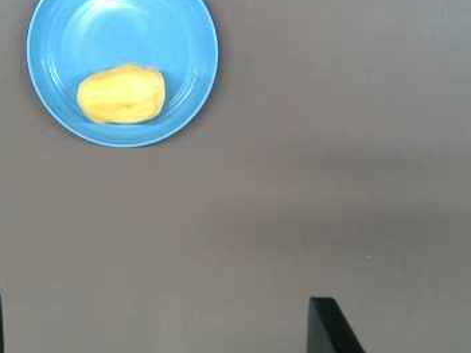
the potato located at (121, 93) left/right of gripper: Left
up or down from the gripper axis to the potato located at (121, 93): Up
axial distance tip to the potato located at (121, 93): 36.5 centimeters
